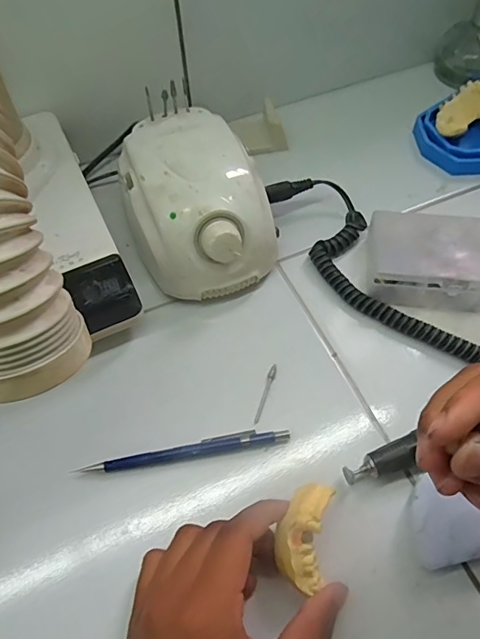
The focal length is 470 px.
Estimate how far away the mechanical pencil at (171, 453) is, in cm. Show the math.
Edge pixels: (80, 473), (289, 432)
Actual size across the view ~ 14.1 cm
Apparent size = sqrt((289 - 80)**2 + (473 - 432)**2) = 213 px
Distance = focal length * actual size / apparent size = 470 * 14.1 / 213 = 31.1 cm
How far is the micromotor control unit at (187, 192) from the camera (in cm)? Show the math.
Edge pixels: (168, 112), (224, 295)
Actual size across the view ~ 15.3 cm
Apparent size = sqrt((224 - 168)**2 + (295 - 112)**2) = 191 px
Distance = focal length * actual size / apparent size = 470 * 15.3 / 191 = 37.6 cm
